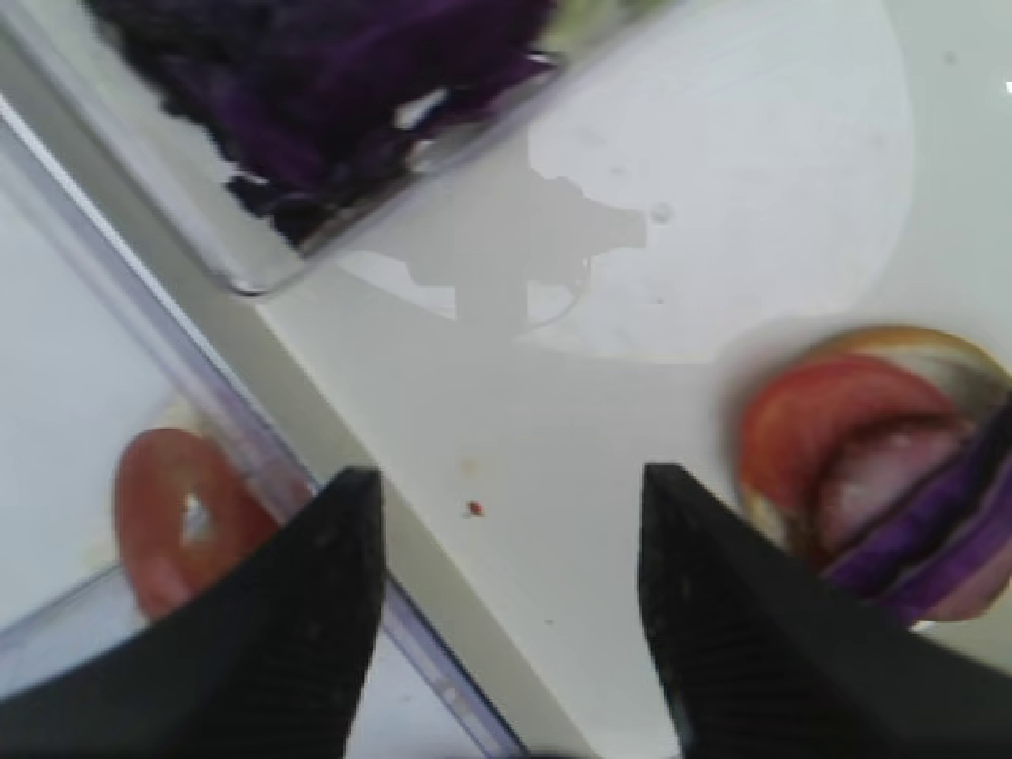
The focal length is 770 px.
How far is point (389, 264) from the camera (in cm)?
22.7
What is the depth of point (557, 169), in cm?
22.0
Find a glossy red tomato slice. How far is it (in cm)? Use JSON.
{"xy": [192, 521], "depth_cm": 20.7}
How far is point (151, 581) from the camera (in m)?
0.194
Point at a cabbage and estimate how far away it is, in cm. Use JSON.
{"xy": [301, 86], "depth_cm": 17.9}
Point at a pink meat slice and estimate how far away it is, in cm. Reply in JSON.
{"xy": [879, 465], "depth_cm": 21.4}
